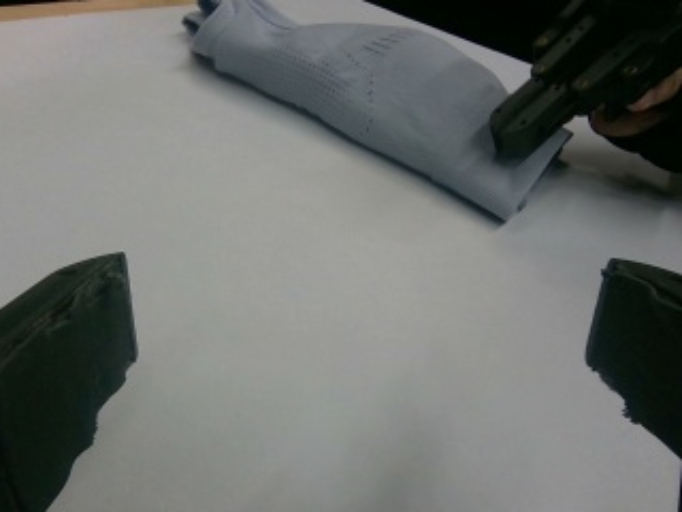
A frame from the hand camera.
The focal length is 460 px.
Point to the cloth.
(378, 97)
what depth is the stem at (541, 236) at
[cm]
Not visible
